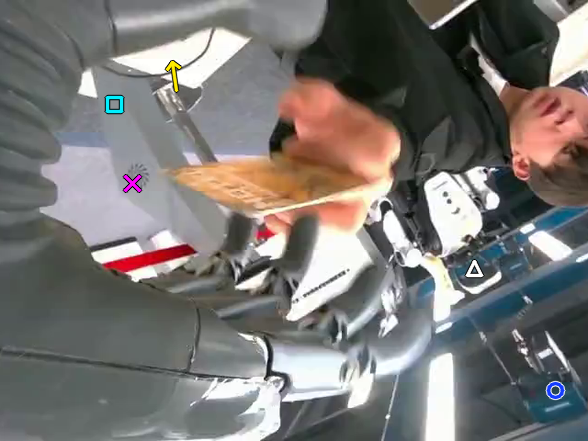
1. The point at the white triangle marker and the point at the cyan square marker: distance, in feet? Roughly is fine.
6
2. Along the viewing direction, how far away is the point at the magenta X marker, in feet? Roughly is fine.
5
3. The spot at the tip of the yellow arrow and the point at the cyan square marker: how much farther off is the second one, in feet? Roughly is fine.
3
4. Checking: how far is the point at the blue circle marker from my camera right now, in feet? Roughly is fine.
6
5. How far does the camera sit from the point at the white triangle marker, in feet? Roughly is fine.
6
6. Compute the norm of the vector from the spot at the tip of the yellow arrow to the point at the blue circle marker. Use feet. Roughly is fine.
7
